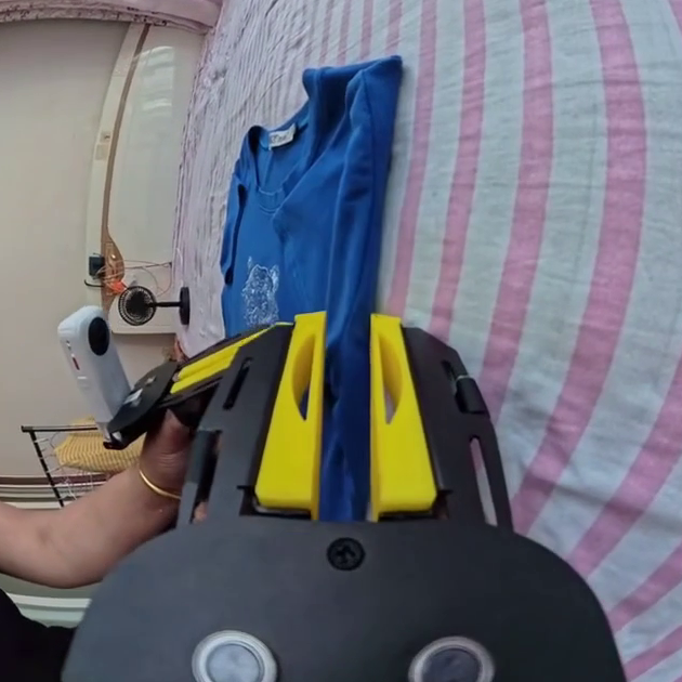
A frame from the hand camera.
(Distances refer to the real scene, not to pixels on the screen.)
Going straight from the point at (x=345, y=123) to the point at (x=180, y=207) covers 175 cm.
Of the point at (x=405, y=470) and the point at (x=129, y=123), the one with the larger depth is the point at (x=129, y=123).
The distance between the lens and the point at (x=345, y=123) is 21 cm.
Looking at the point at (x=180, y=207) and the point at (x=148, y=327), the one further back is the point at (x=148, y=327).
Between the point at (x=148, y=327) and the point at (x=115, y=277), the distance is 40 cm.
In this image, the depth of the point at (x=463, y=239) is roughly 14 cm.
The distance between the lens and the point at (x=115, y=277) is 157 cm.
